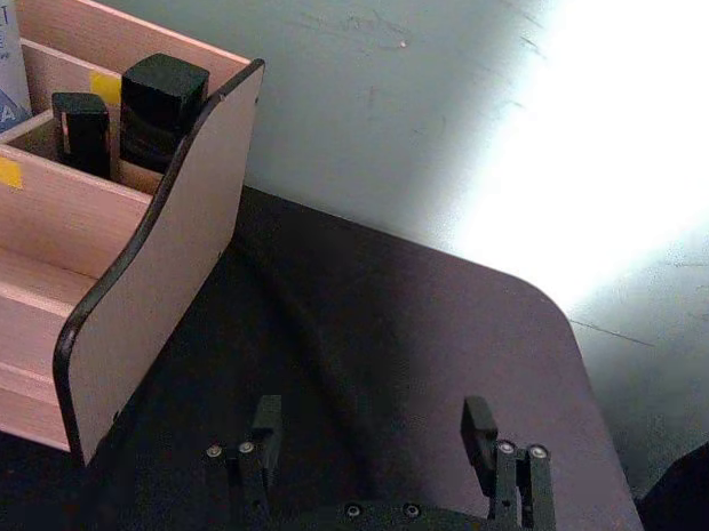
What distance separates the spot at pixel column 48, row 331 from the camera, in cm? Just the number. 16.5
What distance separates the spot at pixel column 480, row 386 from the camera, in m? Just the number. 0.321
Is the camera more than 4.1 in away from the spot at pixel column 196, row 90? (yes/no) Yes.
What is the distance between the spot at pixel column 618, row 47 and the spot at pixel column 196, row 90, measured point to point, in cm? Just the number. 29.6
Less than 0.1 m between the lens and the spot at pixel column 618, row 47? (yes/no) No.
